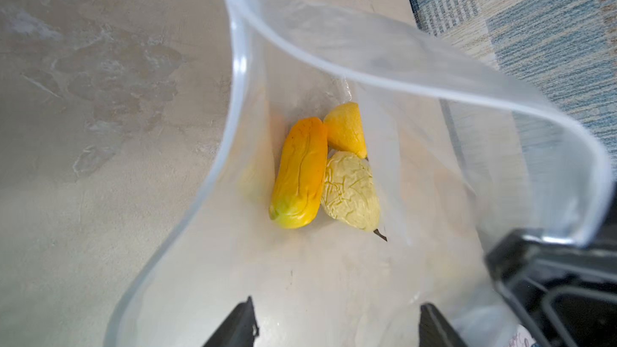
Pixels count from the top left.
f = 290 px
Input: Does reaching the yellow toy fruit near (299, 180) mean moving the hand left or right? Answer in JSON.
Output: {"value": "left"}
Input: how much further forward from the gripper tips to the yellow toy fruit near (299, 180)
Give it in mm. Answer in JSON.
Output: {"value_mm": 156}
